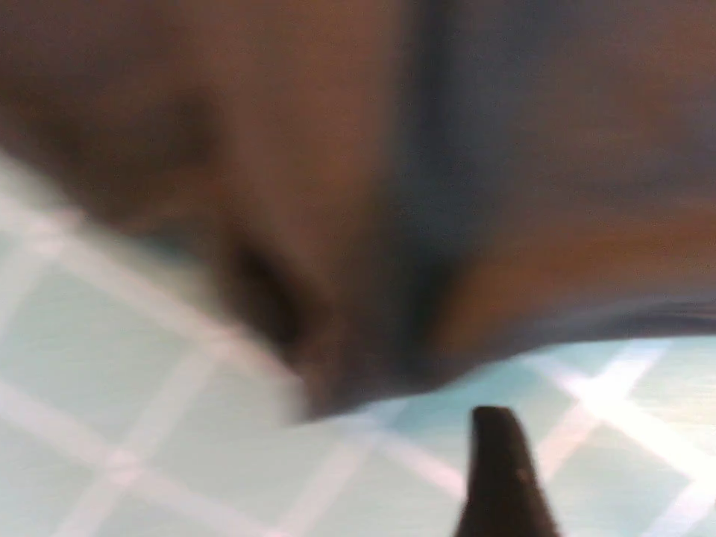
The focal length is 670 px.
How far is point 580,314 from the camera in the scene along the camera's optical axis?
0.582 feet

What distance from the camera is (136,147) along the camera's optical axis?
0.519ft

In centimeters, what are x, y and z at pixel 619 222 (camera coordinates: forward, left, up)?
(17.4, -6.8, 1.2)

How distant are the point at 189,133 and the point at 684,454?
0.157 metres

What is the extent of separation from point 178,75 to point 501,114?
0.246 feet

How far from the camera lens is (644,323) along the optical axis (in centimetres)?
18.0

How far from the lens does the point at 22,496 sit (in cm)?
17.9

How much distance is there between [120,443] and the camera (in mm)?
177

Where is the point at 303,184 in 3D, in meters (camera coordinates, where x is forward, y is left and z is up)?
(0.162, 0.013, 0.020)

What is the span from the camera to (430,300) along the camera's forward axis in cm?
17.1

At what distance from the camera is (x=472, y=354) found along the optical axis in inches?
6.87

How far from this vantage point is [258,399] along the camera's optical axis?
0.579 feet

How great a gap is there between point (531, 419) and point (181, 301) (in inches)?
3.82

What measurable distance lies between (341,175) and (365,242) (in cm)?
1.7

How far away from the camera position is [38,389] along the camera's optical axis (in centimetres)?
17.3

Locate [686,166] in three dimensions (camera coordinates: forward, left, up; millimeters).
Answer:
(171, -84, 26)

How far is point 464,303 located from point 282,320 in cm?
4.6

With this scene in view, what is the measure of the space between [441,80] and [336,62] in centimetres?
2.5
